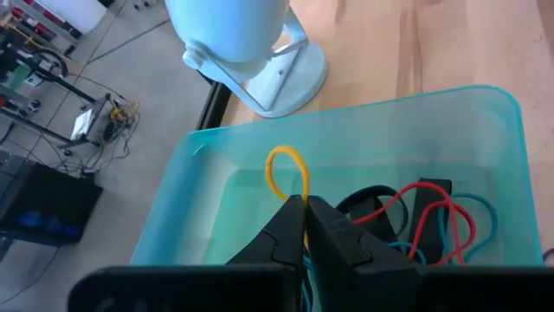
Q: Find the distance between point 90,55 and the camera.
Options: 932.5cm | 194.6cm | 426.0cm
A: 426.0cm
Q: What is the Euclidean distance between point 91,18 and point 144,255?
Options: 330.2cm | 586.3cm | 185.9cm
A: 586.3cm
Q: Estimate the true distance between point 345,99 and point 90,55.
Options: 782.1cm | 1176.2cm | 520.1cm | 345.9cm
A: 520.1cm
